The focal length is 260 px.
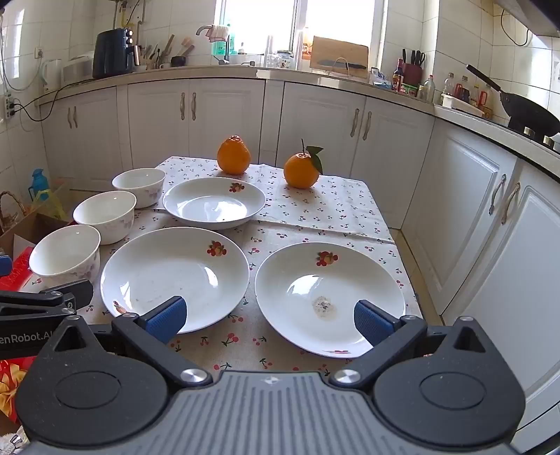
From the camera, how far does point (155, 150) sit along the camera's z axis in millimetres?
1279

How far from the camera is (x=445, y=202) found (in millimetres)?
935

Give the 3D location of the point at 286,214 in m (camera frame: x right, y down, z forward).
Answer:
(0.028, -0.050, 0.493)

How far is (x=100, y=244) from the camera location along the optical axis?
0.343 m

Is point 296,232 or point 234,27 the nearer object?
point 296,232

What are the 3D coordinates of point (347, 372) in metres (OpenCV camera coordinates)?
(0.019, 0.034, 0.058)

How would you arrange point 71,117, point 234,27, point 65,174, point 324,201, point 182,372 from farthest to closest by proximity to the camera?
1. point 65,174
2. point 234,27
3. point 71,117
4. point 324,201
5. point 182,372

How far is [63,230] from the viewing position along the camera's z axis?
290 mm

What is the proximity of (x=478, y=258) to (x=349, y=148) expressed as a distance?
78.2 centimetres

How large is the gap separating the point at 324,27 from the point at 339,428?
6.226 ft

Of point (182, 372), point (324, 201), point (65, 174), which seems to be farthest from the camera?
point (65, 174)

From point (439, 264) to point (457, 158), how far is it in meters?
0.458

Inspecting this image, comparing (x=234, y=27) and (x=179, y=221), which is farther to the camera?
(x=234, y=27)

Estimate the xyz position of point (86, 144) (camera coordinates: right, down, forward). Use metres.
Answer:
(-1.181, -0.610, 1.270)

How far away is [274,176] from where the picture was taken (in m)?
0.649

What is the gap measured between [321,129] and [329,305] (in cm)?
104.7

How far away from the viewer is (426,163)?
1.114 meters

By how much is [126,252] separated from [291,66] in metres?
1.498

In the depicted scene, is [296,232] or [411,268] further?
[411,268]

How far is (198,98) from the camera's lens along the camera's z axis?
1105 mm

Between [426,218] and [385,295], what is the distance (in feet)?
3.342

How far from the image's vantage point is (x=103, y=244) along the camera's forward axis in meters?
0.353

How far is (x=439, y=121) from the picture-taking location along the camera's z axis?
96.3 centimetres
